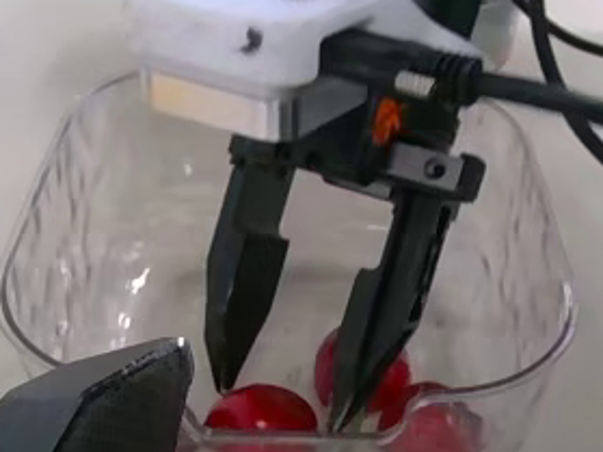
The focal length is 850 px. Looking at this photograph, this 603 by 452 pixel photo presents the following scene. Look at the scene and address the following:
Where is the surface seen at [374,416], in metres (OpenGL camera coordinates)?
(0.023, -0.059, -0.260)

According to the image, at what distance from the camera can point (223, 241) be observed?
0.257 m

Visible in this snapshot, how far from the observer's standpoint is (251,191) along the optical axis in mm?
251

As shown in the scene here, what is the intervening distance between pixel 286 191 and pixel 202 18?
91 mm

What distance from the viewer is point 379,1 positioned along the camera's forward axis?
0.191 m

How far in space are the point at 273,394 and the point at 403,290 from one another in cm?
5.1

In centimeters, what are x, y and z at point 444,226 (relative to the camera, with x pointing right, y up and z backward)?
(3.9, 0.0, -23.4)

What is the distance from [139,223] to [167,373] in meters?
0.258

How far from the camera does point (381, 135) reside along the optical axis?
0.690 feet

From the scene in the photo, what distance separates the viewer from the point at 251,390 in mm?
251

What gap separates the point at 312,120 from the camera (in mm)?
188

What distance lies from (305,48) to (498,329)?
6.73 inches

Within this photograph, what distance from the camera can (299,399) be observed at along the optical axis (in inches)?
10.14

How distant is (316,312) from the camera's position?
1.023ft

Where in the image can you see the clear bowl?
(57, 241)
